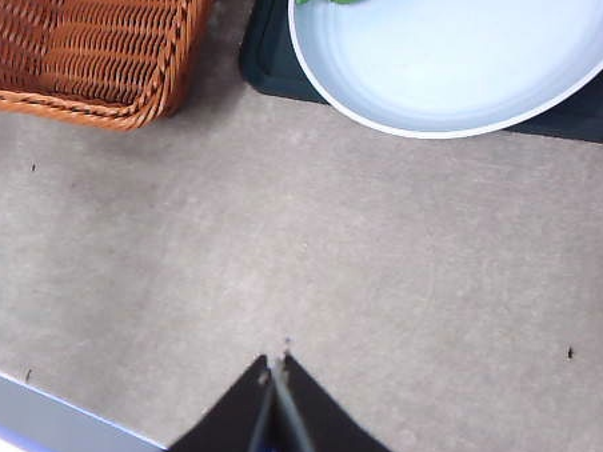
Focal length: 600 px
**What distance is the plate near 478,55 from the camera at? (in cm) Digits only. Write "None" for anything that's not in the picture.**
35.9

